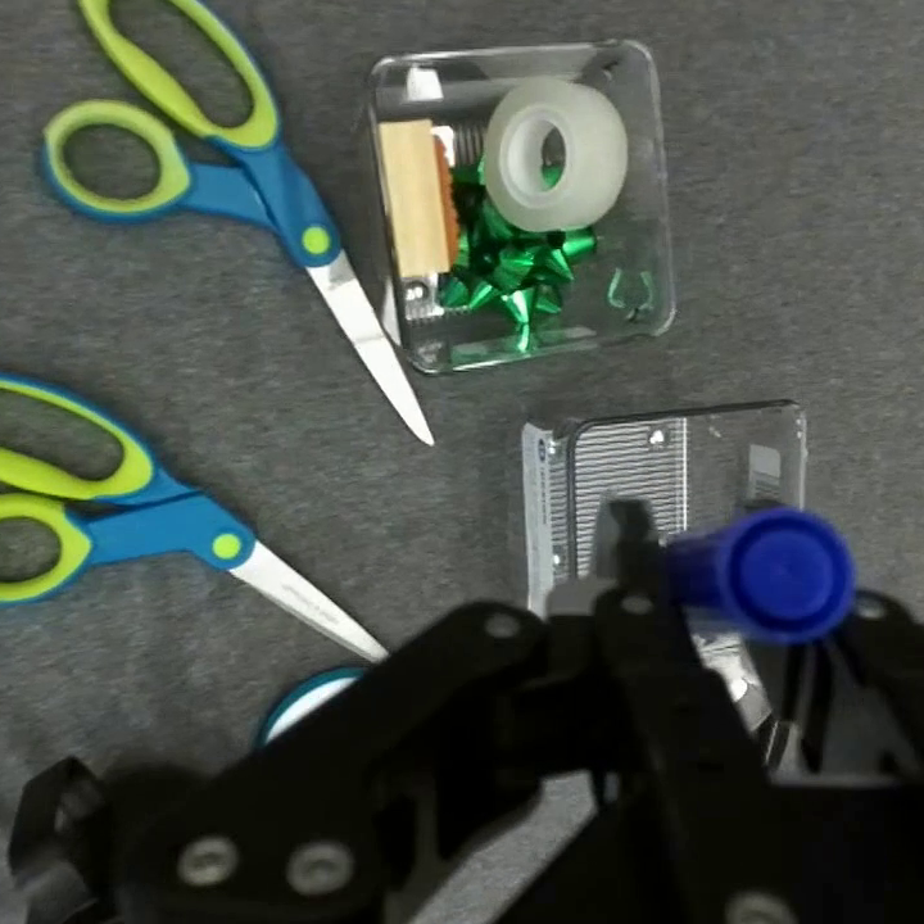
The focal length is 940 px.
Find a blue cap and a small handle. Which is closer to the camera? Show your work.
Blue cap: pixel (766, 573), depth ≈ 12.9 cm
Small handle: pixel (36, 508), depth ≈ 34.2 cm
Comparison: 12.9 < 34.2
Closer: blue cap
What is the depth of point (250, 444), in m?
0.374
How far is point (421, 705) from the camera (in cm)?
10.4
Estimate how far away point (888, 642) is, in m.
0.120
